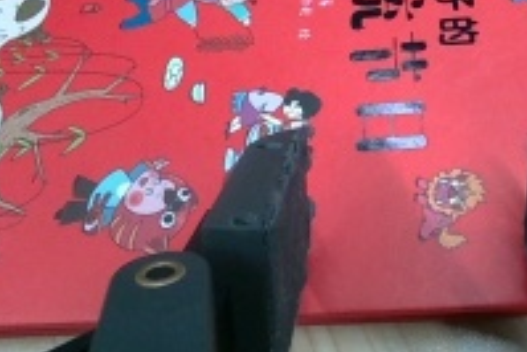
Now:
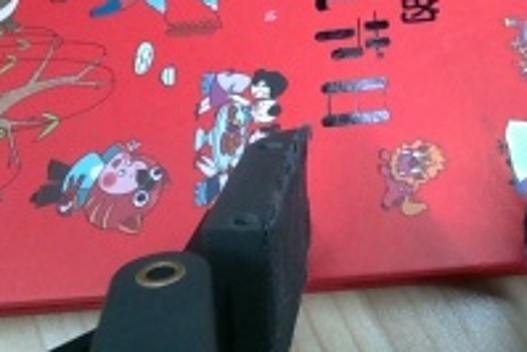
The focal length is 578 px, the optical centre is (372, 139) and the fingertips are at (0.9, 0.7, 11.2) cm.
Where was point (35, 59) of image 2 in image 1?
[64, 71]
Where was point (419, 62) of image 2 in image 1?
[458, 86]
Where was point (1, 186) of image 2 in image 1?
[25, 201]
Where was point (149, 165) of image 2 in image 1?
[177, 185]
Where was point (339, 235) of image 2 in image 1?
[373, 265]
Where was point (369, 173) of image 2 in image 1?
[405, 201]
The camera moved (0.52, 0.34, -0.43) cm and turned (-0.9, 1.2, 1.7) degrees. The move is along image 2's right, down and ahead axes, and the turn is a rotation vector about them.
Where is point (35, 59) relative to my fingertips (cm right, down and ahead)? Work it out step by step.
Same point in image 1: (64, 71)
Lens distortion: small
Without the rotation = (64, 71) rotated by (0.9, -1.2, -1.7) degrees = (46, 70)
Parallax in x = 46 - 35 = 11 px
Pixels from centre = 46 - 372 = -326 px
Depth = (focal length * move right - pixels from centre * move ahead) / parallax = (578 * 0.52 - (-326) * (-0.43)) / 11 = (300.56 - 140.18) / 11 = 160.38 / 11 = 14.6 cm
Right of the camera = (x - centre x) * depth / focal length = (35 - 372) * 14.6 / 578 = -8.5 cm
Down from the camera = (y - centre y) * depth / focal length = (59 - 139) * 14.6 / 578 = -2.0 cm
Offset = (right, down, depth) - fingertips = (-8.5, -2.0, 14.6) - (0.9, 0.7, 11.2) = (-9.4, -2.7, 3.4) cm
If I closed now, would that point be between the fingertips? no
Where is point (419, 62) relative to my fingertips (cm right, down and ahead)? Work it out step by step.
Same point in image 1: (458, 86)
Lens distortion: small
Without the rotation = (458, 86) rotated by (0.9, -1.2, -1.7) degrees = (444, 75)
Parallax in x = 444 - 419 = 25 px
Pixels from centre = 444 - 372 = 72 px
Depth = (focal length * move right - pixels from centre * move ahead) / parallax = (578 * 0.52 - 72 * (-0.43)) / 25 = (300.56 - (-30.96)) / 25 = 331.52 / 25 = 13.3 cm
Right of the camera = (x - centre x) * depth / focal length = (419 - 372) * 13.3 / 578 = 1.1 cm
Down from the camera = (y - centre y) * depth / focal length = (62 - 139) * 13.3 / 578 = -1.8 cm
Offset = (right, down, depth) - fingertips = (1.1, -1.8, 13.3) - (0.9, 0.7, 11.2) = (0.2, -2.5, 2.1) cm
If I closed now, would that point be between the fingertips? no
